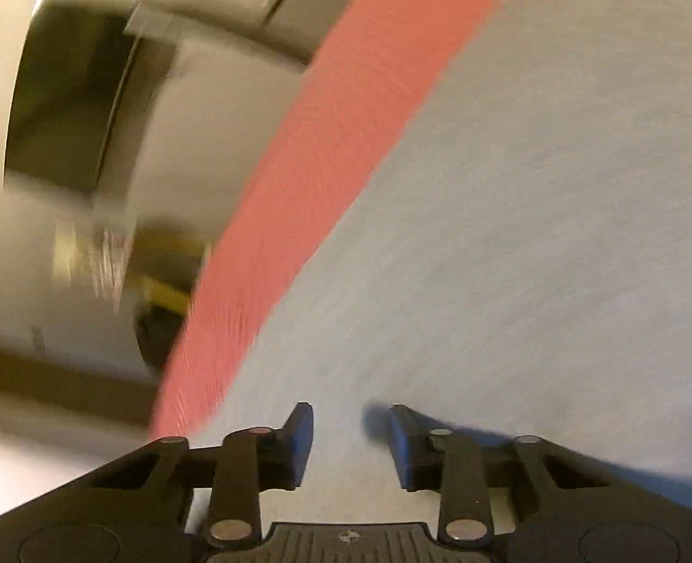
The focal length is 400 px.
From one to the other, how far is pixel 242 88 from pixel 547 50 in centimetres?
169.8

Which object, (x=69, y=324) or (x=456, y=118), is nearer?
(x=456, y=118)

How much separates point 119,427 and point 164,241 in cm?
209.5

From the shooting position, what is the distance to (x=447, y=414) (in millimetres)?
136

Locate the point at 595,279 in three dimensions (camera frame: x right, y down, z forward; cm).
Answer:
(7.2, -0.2, 10.1)

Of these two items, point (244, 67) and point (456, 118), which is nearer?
point (456, 118)

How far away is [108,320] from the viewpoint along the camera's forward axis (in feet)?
7.49

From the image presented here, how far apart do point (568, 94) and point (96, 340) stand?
2.92m

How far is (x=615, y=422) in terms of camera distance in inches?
3.28

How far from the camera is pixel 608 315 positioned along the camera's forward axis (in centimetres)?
9.4

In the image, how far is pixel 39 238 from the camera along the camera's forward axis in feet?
5.83

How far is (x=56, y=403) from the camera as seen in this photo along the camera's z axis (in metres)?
2.77

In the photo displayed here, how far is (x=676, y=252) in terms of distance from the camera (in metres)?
0.08

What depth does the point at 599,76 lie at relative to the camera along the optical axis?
0.11 meters

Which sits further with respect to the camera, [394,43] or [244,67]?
[244,67]

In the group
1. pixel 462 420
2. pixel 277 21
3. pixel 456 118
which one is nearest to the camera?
pixel 462 420

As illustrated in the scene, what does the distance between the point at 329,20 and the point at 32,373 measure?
3.21 m

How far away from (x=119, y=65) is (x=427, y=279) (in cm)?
172.3

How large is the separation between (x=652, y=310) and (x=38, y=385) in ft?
12.31

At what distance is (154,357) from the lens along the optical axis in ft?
6.44

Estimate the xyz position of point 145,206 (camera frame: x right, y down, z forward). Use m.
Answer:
(-1.012, -0.400, 1.846)

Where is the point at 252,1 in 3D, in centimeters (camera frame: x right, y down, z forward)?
(-34.7, -106.1, 121.7)

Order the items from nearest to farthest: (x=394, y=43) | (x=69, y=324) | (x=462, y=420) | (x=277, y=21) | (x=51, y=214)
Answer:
1. (x=462, y=420)
2. (x=394, y=43)
3. (x=277, y=21)
4. (x=51, y=214)
5. (x=69, y=324)
